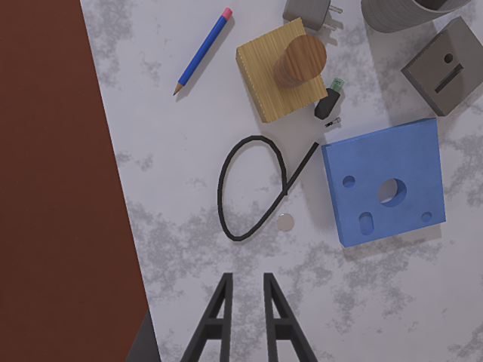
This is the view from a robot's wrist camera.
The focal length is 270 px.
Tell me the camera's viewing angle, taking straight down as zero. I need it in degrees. 13 deg.
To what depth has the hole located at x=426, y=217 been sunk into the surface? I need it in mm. 3 mm.
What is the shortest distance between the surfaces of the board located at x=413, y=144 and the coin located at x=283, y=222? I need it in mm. 56 mm.
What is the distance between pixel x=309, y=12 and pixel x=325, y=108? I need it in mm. 105 mm.
